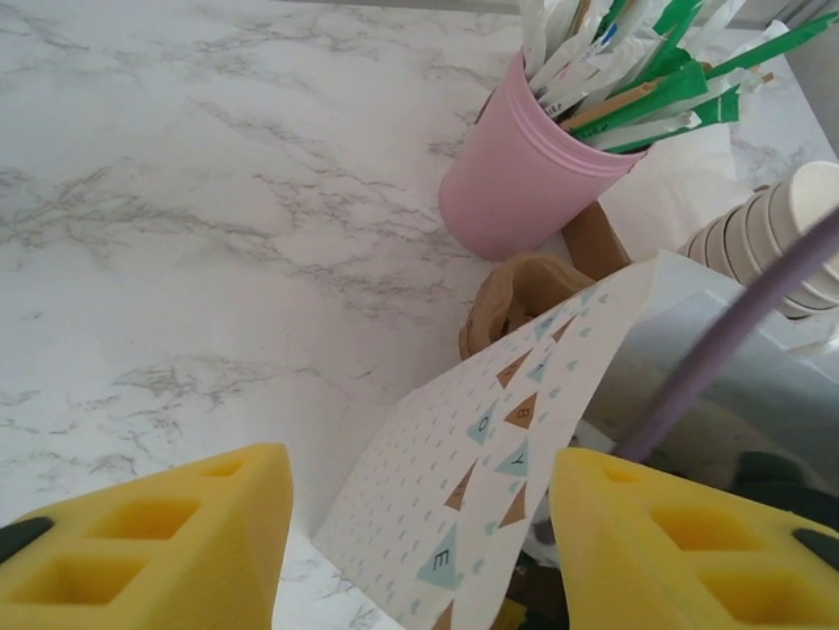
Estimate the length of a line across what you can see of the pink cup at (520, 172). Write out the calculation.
Real span ≈ 9.7 cm
Edges: (471, 133), (574, 215)
Span in the image = √((574 − 471)² + (215 − 133)²) = 132 px
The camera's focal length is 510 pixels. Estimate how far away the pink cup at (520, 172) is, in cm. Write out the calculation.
Distance = focal length × real span / span in the image = 510 × 9.7 / 132 = 37.5 cm
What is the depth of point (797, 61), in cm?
69.7
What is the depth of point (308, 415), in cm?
35.9
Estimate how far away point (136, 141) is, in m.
0.39
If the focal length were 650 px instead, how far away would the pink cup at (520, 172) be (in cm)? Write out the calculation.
Distance = focal length × real span / span in the image = 650 × 9.7 / 132 = 47.8 cm
